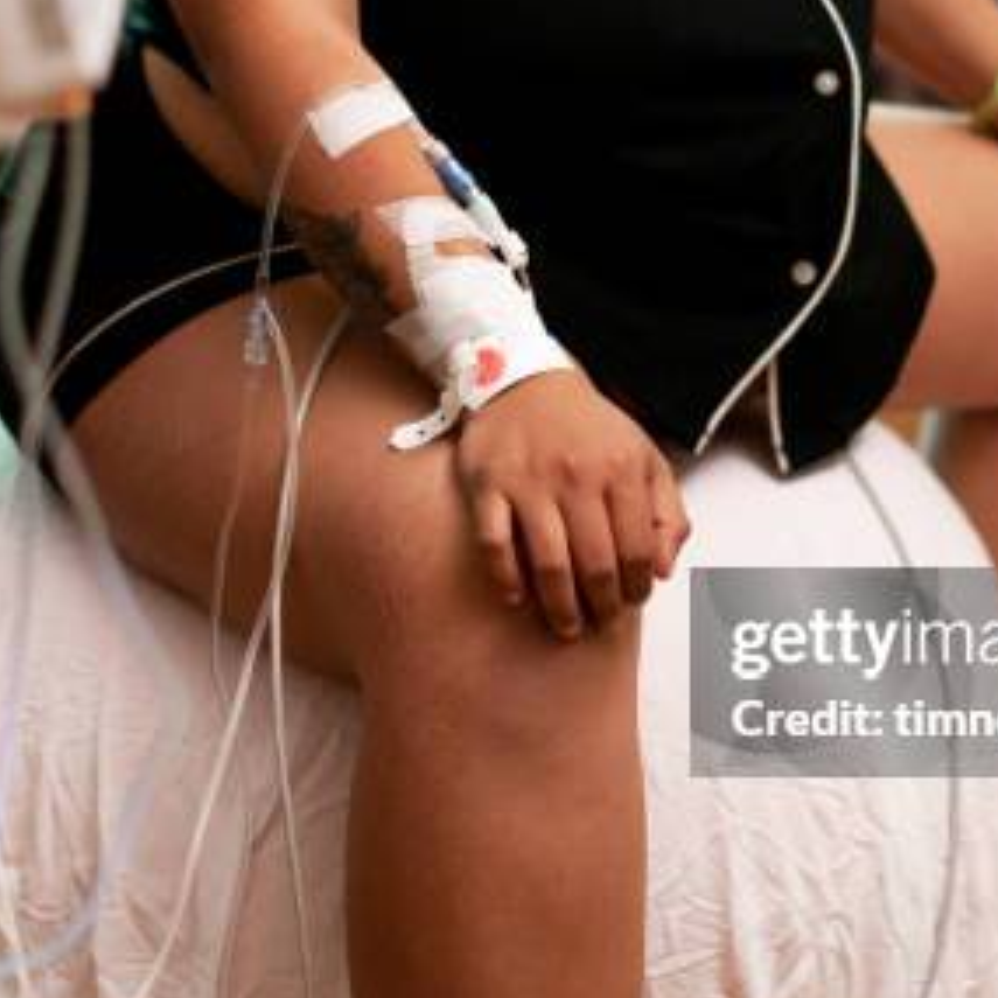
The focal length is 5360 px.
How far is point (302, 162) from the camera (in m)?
3.038
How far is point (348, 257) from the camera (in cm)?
303.4
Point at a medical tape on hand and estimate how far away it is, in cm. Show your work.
Location: (463, 316)
Edge pixels: (432, 197), (484, 404)
Apparent span = sqrt((484 - 432)**2 + (404 - 197)**2) = 213 px
True span ~ 11.9 cm
Distance from the camera = focal length * true span / apparent span = 5360 * 11.9 / 213 = 299.5 cm
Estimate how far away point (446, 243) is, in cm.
300.2
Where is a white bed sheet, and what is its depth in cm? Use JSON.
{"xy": [229, 992], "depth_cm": 314.1}
